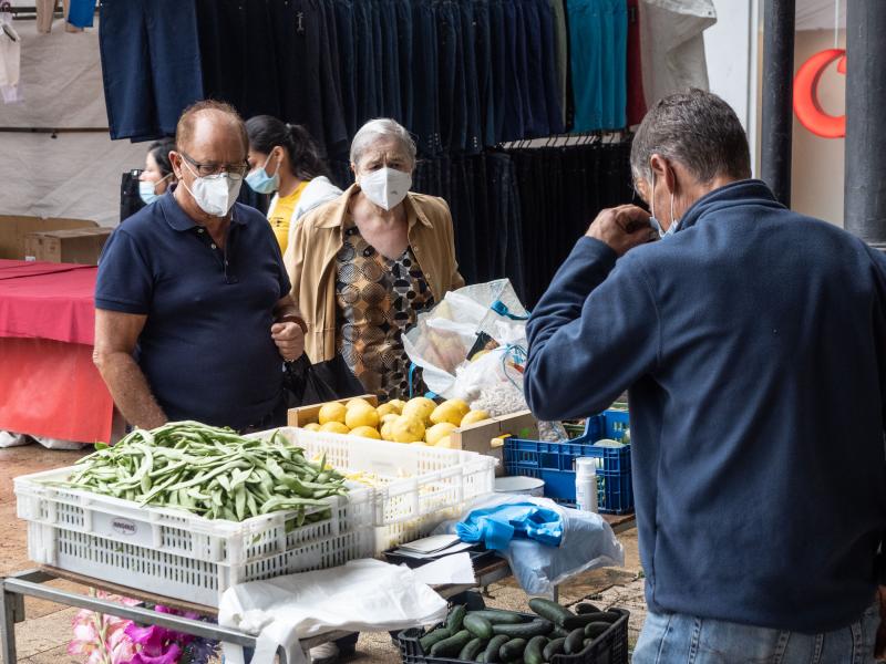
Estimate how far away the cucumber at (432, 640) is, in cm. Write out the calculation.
Edge pixels: (421, 648), (446, 628)
True span ≈ 8.9 cm
Span in pixels = sqrt((446 - 421)^2 + (648 - 628)^2) = 32 px
Focal length ≈ 1250 px
Distance from the camera = focal length * true span / span in pixels = 1250 * 8.9 / 32 = 347.7 cm
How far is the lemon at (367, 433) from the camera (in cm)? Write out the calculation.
Edge pixels: (350, 431), (380, 436)
True span ≈ 9.1 cm
Span in pixels = sqrt((380 - 350)^2 + (436 - 431)^2) = 30 px
Distance from the camera = focal length * true span / span in pixels = 1250 * 9.1 / 30 = 379.2 cm
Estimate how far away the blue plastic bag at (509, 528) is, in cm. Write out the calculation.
Edge pixels: (455, 529), (563, 522)
True span ≈ 26.3 cm
Span in pixels = sqrt((563 - 455)^2 + (529 - 522)^2) = 108 px
Distance from the camera = focal length * true span / span in pixels = 1250 * 26.3 / 108 = 304.4 cm
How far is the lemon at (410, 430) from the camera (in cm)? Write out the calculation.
Edge pixels: (390, 430), (426, 430)
True span ≈ 10.4 cm
Span in pixels = 426 - 390 = 36 px
Distance from the camera = focal length * true span / span in pixels = 1250 * 10.4 / 36 = 361.1 cm
